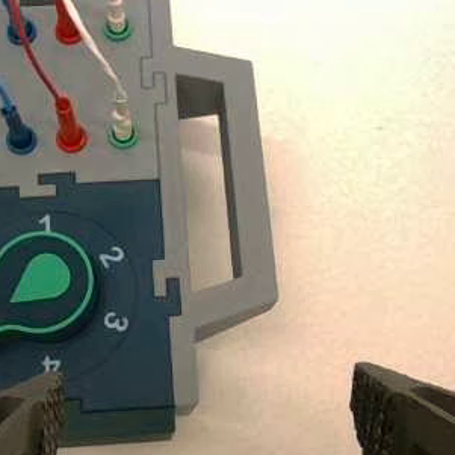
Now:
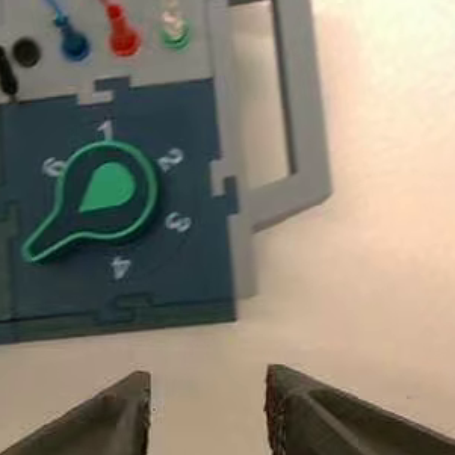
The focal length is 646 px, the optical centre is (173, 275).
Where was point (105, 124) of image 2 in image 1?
[45, 217]
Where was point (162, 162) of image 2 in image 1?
[102, 258]
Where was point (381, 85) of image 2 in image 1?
[325, 204]
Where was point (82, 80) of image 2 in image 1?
[25, 173]
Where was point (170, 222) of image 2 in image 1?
[107, 322]
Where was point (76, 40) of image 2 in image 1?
[22, 132]
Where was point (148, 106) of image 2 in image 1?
[92, 203]
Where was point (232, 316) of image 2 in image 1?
[169, 431]
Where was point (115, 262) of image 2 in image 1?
[45, 362]
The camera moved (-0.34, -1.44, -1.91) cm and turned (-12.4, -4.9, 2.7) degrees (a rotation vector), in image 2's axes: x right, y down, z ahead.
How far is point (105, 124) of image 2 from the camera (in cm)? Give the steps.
Match in image 1: (45, 217)
Lens distortion: small
Corrected for the turn = (45, 217) rotated by (12.4, 4.9, -2.7) degrees = (92, 78)
Shift in y = 78 - 124 = -46 px
Pixels from centre = 78 - 275 = -197 px
Depth = (focal length × move down - pixels from centre × move ahead) / shift = (646 × (-1.44) - (-197) × (-1.91)) / (-46) = (-930.24 - 376.27) / (-46) = -1306.51 / (-46) = 28.4 cm
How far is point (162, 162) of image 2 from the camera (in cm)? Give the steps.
Match in image 1: (102, 258)
Lens distortion: small
Corrected for the turn = (102, 258) rotated by (12.4, 4.9, -2.7) degrees = (152, 118)
Shift in y = 118 - 162 = -44 px
Pixels from centre = 118 - 275 = -157 px
Depth = (focal length × move down - pixels from centre × move ahead) / shift = (646 × (-1.44) - (-157) × (-1.91)) / (-44) = (-930.24 - 299.87) / (-44) = -1230.11 / (-44) = 28.0 cm
